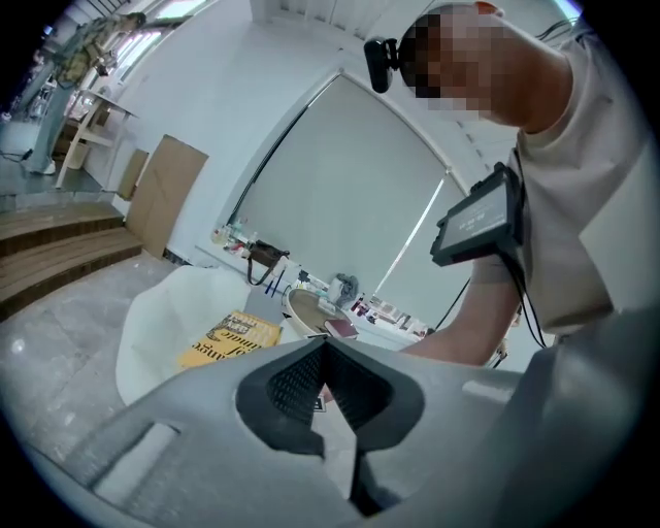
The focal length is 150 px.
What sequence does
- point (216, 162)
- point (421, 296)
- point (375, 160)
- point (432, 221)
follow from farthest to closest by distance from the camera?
point (421, 296) > point (432, 221) > point (375, 160) > point (216, 162)

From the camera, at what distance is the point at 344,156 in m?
1.39

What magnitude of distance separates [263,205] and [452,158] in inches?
91.19

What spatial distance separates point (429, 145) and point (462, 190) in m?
0.83

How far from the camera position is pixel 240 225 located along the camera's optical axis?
4.241 feet

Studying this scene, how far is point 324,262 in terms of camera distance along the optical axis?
63.68 inches

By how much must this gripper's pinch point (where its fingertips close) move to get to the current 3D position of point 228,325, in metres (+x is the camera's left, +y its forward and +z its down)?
(0.281, 0.251, 0.117)

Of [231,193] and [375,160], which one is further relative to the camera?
[375,160]

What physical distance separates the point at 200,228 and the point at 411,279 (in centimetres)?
238.5

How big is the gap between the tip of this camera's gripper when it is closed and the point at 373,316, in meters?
1.88

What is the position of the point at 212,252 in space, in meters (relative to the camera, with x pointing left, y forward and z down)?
(0.999, 1.153, -0.090)

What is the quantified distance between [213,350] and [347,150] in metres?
1.79

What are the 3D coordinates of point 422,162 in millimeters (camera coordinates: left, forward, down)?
(-1120, 1529, -1214)

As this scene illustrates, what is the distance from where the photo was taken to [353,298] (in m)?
1.55

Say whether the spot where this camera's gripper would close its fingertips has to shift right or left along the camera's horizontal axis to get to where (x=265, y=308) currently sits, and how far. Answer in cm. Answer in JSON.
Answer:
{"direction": "left", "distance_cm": 39.1}

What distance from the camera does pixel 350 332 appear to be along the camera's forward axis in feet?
3.21

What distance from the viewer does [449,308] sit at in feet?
7.34

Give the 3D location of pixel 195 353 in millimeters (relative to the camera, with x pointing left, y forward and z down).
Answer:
(276, 234, 187)

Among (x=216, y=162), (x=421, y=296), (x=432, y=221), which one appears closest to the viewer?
(x=216, y=162)

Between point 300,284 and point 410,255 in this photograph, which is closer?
point 300,284

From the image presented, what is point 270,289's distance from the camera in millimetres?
1332

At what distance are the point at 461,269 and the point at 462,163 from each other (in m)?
1.59

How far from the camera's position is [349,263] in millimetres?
1673

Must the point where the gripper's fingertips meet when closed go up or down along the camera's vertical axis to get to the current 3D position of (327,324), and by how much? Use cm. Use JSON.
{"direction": "down", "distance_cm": 34.1}

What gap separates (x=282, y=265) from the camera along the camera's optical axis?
134.4 cm

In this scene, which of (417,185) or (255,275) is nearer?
(255,275)

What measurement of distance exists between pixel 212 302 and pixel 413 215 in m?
2.02
